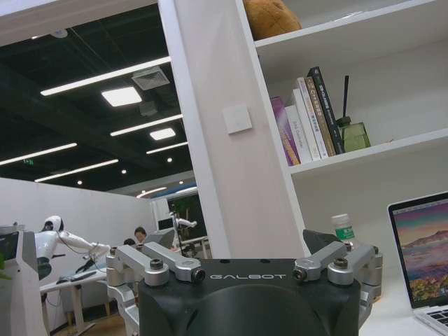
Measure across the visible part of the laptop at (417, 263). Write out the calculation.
True size ≈ 21.7 cm
Opposite edges: (417, 199), (417, 317)
Size in the image = 317 - 199 = 118 px
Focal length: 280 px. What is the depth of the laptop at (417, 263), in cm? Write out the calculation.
Distance from the camera = focal length × true size / size in the image = 280 × 21.7 / 118 = 51.5 cm
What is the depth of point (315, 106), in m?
0.733
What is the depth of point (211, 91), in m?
0.974
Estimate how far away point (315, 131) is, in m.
0.723
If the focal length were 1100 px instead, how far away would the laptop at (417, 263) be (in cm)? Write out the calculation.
Distance from the camera = focal length × true size / size in the image = 1100 × 21.7 / 118 = 202.3 cm
